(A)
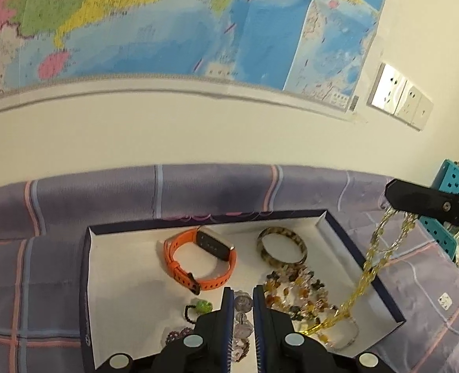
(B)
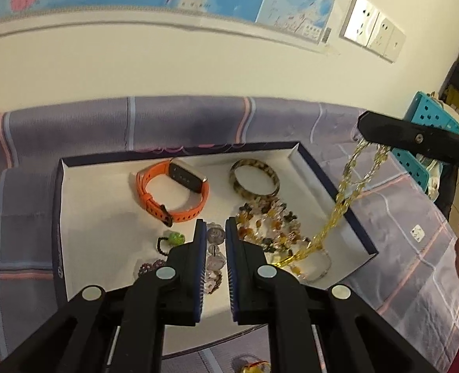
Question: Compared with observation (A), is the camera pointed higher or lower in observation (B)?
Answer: lower

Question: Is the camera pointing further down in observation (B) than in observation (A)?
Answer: yes

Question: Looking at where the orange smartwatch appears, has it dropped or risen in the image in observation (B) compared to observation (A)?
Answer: risen

